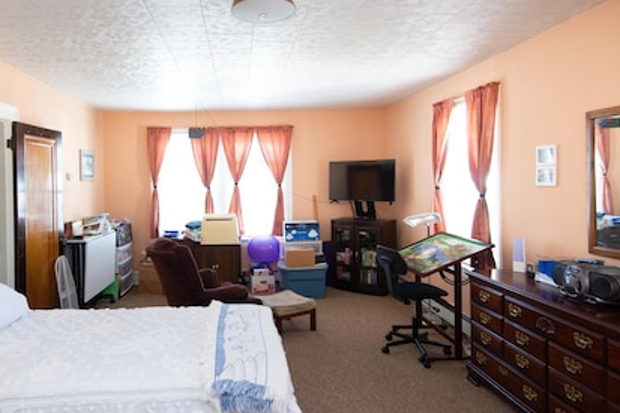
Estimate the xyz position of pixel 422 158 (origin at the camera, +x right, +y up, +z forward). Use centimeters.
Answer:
(139, 64, 549)

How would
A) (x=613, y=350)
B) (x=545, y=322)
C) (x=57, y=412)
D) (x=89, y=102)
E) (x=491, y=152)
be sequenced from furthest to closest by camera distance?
(x=89, y=102) > (x=491, y=152) > (x=545, y=322) > (x=613, y=350) > (x=57, y=412)

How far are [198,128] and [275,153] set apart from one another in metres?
1.25

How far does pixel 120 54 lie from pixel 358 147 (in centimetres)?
406

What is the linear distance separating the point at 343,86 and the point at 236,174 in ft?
7.26

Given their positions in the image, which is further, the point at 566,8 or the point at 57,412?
the point at 566,8

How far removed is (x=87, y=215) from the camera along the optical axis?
5206 mm

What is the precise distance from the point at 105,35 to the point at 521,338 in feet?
11.7

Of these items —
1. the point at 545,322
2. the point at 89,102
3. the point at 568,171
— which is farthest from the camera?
the point at 89,102

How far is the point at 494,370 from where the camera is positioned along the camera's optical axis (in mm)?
3194

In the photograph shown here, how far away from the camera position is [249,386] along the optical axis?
180 centimetres

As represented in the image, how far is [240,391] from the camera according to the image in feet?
5.83

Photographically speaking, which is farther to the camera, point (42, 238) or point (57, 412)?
point (42, 238)

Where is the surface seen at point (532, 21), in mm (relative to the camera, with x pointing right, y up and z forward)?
(1544, 1331, 3108)

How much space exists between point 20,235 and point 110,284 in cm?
180

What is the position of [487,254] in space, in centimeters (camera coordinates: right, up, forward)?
(150, -41, 388)

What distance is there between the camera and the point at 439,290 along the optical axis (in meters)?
3.98

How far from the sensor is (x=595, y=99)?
117 inches

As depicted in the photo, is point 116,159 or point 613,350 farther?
point 116,159

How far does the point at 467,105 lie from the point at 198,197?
3889 mm

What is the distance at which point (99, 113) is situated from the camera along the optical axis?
18.5 ft

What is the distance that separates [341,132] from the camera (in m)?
6.42

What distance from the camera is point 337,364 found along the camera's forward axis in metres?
3.62
